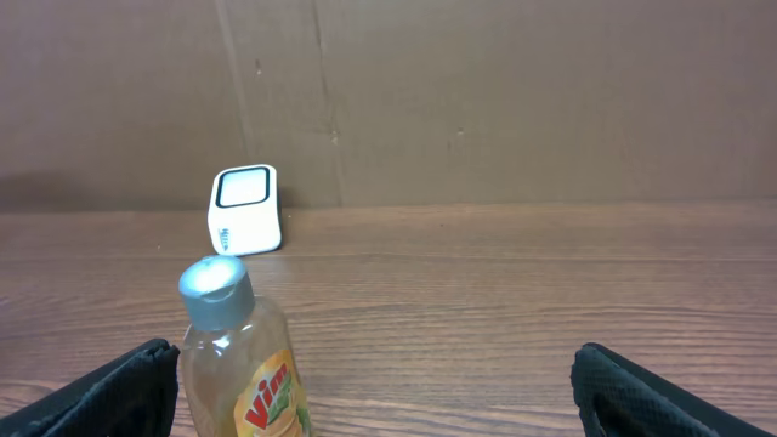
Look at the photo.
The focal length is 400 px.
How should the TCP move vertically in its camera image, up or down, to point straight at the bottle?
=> down
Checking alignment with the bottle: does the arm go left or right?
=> left
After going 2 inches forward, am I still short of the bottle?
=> yes
